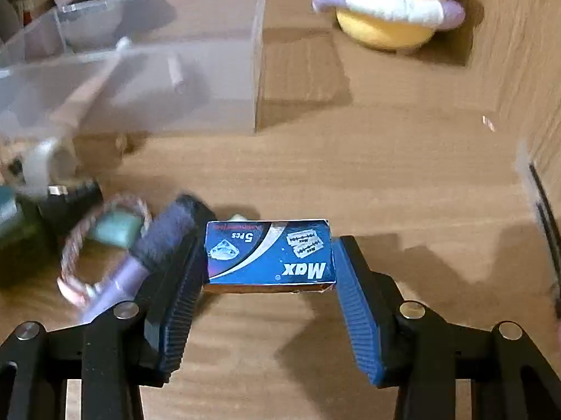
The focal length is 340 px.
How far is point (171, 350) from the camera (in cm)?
7.0
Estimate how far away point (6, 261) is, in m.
0.139
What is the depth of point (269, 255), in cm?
10.8
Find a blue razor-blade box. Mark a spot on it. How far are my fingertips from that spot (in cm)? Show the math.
Where the fingertips would meet: pixel (268, 255), depth ≈ 12.9 cm
Blue razor-blade box: pixel (268, 252), depth ≈ 10.9 cm
Ahead = object depth - fingertip depth = 10.9 - 12.9 = -2.0 cm
Right of the fingertips ≈ 0.0 cm
Down from the fingertips ≈ -0.7 cm
Distance = √(ahead² + right² + down²) = √((-2.0)² + 0.0² + (-0.7)²) = 2.1 cm
